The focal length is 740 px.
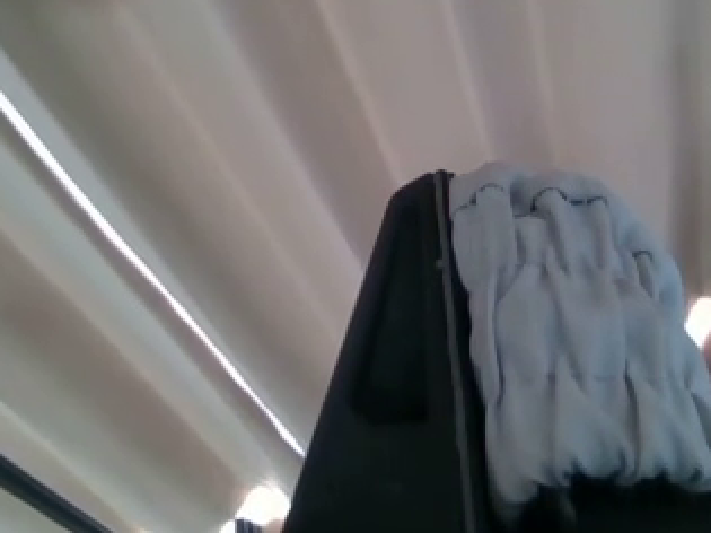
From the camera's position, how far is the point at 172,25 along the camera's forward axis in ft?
2.128

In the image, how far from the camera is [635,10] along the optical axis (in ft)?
2.480

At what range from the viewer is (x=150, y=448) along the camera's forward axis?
3.623ft

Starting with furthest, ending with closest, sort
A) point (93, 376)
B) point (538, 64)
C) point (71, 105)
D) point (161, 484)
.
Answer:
point (161, 484) > point (93, 376) > point (538, 64) > point (71, 105)

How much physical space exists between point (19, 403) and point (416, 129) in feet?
1.847

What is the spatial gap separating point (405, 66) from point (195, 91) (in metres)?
0.208

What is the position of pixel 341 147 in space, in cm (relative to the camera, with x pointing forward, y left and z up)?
(80.2, 1.2, 13.0)

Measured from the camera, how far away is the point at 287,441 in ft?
3.739

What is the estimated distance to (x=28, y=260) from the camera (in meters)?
0.840

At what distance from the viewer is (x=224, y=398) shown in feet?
3.328

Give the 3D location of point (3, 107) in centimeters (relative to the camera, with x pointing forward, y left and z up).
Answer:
(63.7, 29.2, 13.4)

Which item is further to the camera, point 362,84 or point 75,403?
point 75,403

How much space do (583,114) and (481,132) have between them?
0.149 m

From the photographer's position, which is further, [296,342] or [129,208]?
[296,342]

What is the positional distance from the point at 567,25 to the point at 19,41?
527mm

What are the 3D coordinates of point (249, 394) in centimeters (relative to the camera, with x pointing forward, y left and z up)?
(103.1, 14.0, -17.0)

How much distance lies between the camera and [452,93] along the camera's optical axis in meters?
0.760

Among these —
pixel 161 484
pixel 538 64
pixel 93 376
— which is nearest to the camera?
pixel 538 64

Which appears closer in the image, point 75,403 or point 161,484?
point 75,403

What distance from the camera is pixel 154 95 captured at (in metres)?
0.719

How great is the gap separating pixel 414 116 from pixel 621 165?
312 mm

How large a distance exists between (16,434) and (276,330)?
330mm

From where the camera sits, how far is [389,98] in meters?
0.783
